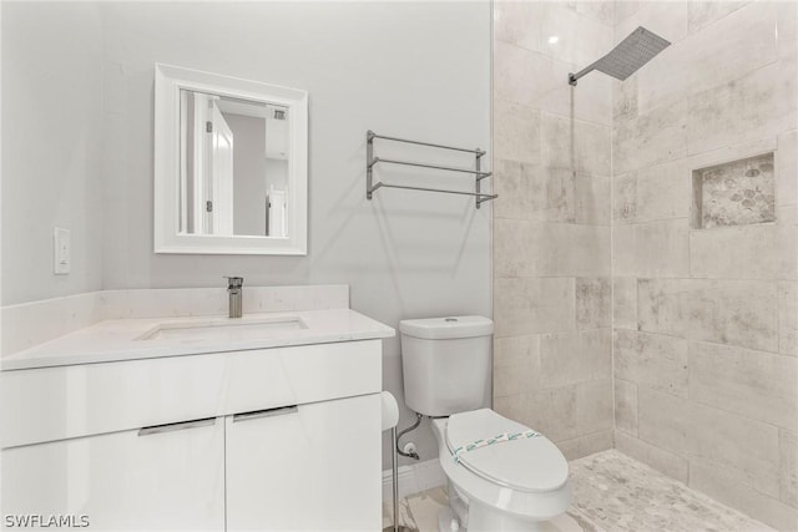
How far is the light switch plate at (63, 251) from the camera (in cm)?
92.4
